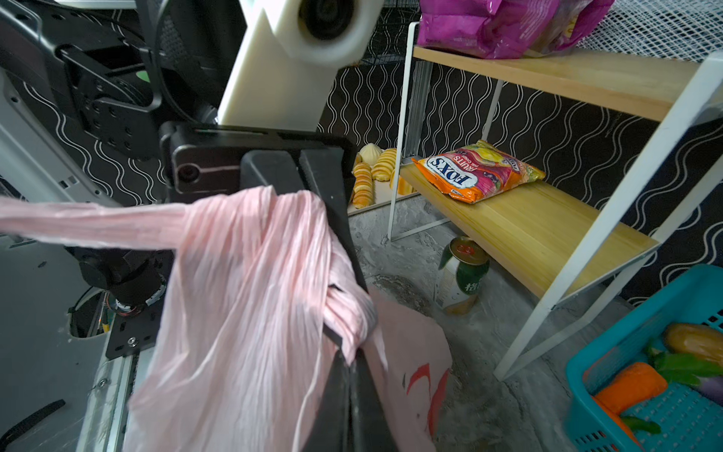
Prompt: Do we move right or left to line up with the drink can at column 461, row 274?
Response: right

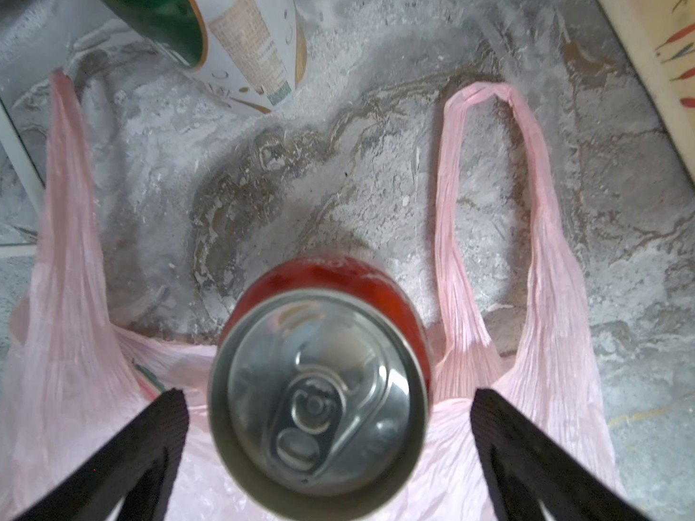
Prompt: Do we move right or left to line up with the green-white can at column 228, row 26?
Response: left

